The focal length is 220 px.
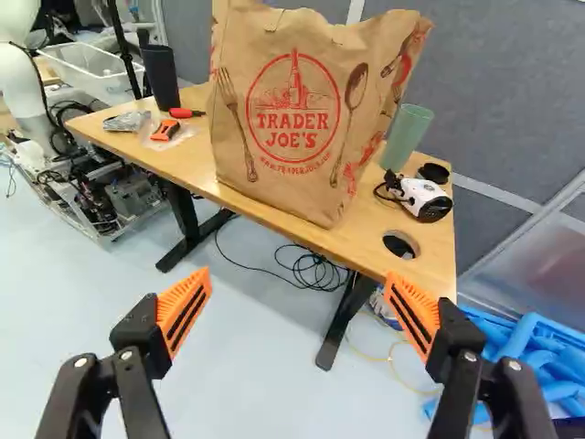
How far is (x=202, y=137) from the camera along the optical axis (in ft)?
2.066

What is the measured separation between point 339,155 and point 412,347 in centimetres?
102.7

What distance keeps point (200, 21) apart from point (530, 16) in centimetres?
113.1

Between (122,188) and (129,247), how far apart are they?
0.306 meters

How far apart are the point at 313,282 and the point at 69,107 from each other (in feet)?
4.348

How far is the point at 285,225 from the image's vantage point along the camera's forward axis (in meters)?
0.446

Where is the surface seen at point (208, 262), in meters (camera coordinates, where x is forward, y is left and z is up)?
(1.158, 0.483, -0.176)

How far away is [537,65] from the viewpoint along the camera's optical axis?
1.868 ft

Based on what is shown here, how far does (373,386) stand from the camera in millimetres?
880

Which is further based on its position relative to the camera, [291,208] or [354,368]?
[354,368]

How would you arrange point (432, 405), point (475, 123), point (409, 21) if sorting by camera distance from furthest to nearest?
point (432, 405), point (475, 123), point (409, 21)

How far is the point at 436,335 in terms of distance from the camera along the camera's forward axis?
4.52 inches

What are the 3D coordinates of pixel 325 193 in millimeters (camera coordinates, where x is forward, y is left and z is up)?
(427, -50, 69)

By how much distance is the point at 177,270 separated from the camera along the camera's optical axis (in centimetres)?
109.8

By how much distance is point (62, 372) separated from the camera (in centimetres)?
9.5

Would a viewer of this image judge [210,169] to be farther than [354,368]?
No

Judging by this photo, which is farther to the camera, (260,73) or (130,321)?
(260,73)

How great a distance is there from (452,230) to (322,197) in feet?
1.066

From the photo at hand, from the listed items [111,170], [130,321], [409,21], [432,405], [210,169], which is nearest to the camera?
[130,321]

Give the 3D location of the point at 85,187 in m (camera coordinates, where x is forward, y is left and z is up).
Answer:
(0.881, 0.877, 0.167)

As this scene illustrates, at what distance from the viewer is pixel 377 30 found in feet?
1.022

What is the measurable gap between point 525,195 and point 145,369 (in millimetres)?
1130

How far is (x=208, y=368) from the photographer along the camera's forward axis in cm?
83.9
